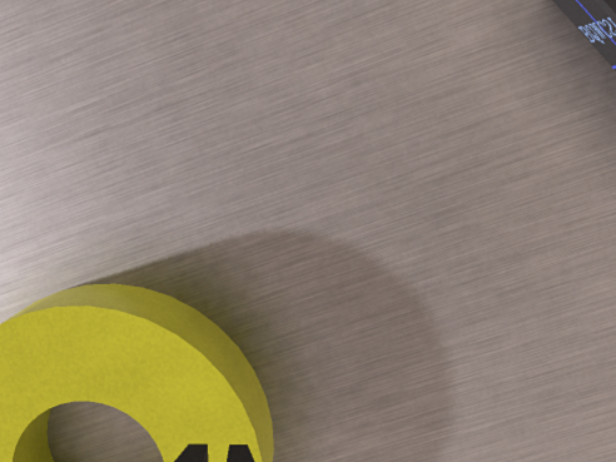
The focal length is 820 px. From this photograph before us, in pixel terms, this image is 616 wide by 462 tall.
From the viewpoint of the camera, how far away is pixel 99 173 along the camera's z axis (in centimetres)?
17.2

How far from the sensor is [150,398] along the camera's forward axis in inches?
6.25

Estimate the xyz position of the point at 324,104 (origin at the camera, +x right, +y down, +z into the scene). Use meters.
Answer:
(0.003, -0.026, 0.166)

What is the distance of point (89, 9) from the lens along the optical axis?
0.166 metres

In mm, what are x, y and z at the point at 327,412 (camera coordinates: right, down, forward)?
(4, 39, 177)

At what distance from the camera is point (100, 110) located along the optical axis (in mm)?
169

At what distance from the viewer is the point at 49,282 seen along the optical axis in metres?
0.176

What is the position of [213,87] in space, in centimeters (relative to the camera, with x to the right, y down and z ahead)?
(-1.9, -2.9, 16.7)

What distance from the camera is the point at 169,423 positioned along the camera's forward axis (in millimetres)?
159

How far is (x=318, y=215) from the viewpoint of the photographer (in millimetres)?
170

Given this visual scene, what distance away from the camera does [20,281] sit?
0.177m

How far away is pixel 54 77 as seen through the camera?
0.169 meters
